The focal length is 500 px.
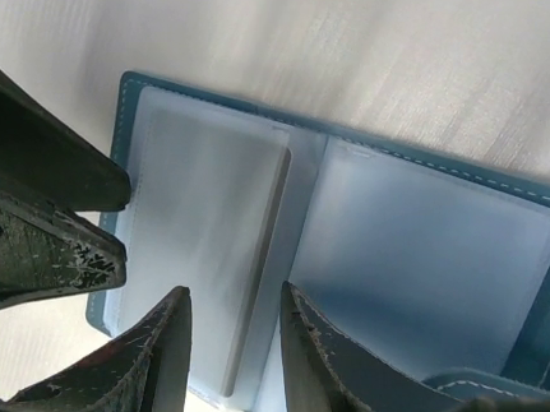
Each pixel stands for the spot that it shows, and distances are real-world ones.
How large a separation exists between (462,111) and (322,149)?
0.126ft

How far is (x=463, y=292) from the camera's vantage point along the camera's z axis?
5.13 inches

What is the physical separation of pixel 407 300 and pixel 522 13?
0.077 meters

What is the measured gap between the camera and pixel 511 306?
0.414 ft

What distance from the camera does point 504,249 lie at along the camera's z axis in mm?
126

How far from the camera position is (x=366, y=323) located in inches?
5.61

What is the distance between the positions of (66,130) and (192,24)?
5.4 centimetres

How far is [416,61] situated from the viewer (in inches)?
5.39

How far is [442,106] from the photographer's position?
13.5cm

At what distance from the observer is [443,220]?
13.1 centimetres

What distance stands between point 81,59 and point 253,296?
0.117 m

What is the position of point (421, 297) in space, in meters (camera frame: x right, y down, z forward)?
(0.039, 0.025, 0.135)

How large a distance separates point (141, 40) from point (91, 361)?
0.128 metres

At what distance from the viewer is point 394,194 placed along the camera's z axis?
13.7 cm

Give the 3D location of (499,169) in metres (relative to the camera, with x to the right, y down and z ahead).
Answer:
(0.057, -0.009, 0.130)

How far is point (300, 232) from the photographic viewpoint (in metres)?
0.151

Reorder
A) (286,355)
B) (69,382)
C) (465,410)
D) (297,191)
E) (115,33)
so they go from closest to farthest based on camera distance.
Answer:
(465,410) < (69,382) < (286,355) < (297,191) < (115,33)

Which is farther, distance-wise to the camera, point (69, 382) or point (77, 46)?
point (77, 46)

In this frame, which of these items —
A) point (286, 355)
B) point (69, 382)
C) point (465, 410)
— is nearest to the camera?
point (465, 410)

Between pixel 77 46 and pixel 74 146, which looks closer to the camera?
pixel 74 146

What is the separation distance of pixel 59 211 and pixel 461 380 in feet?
0.369

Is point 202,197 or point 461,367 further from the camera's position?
point 202,197

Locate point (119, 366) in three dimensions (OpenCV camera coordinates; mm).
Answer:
(-27, 28, 84)
